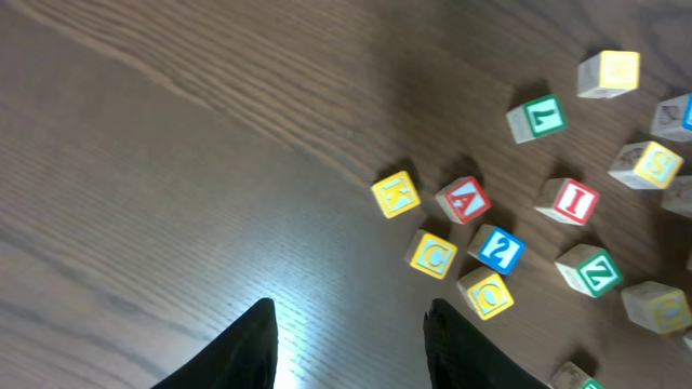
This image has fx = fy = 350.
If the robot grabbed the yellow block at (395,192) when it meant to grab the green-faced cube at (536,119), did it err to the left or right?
Left
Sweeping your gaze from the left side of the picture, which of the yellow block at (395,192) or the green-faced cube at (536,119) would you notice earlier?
The yellow block
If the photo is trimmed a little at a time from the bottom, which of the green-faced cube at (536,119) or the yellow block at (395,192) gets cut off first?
The yellow block
